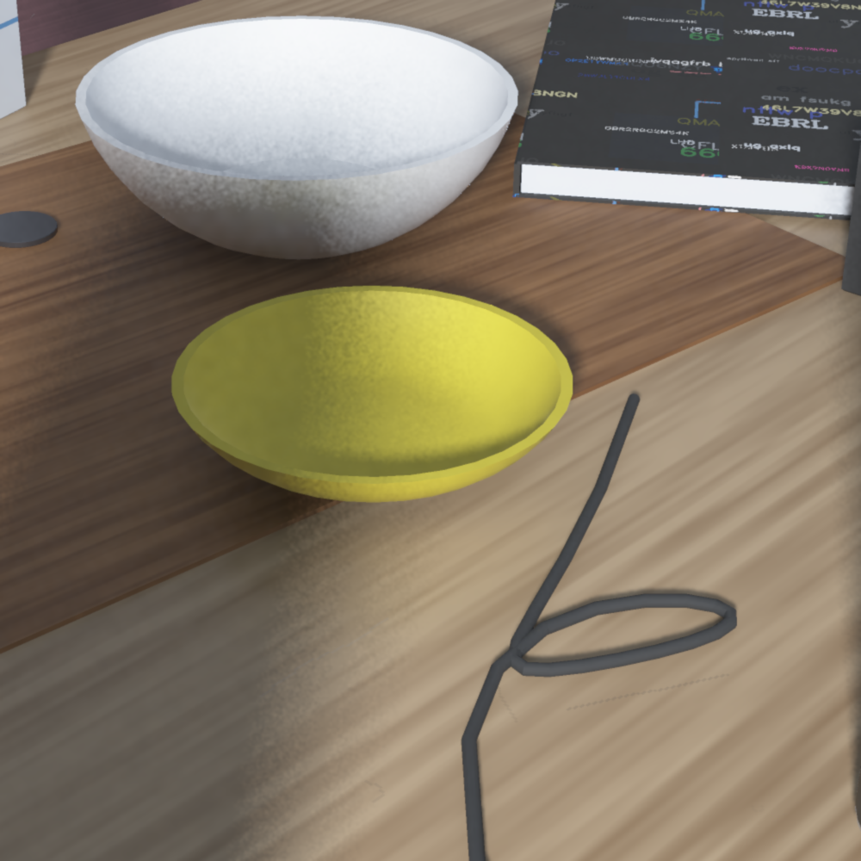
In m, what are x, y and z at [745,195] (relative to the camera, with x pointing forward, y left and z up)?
(0.649, -0.101, 0.075)

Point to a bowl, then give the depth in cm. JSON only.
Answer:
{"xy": [295, 127], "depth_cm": 67.5}

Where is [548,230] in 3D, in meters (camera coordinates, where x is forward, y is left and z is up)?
(0.637, -0.037, 0.063)

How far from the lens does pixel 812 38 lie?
75.3 cm

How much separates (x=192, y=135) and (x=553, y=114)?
12.2 cm

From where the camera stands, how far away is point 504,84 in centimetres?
62.8

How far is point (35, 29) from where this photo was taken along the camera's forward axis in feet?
3.782

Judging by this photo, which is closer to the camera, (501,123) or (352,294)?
(352,294)

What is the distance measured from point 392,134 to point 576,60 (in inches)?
3.82

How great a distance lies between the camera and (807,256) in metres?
0.624

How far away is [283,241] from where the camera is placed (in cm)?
58.8

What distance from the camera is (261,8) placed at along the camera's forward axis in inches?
32.07

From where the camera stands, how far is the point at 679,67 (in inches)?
28.56

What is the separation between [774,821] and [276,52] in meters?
0.360

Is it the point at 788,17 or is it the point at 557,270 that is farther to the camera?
the point at 788,17

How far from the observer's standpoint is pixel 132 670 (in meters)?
0.444

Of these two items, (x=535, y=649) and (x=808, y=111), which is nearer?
(x=535, y=649)

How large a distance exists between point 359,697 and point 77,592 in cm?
7.5
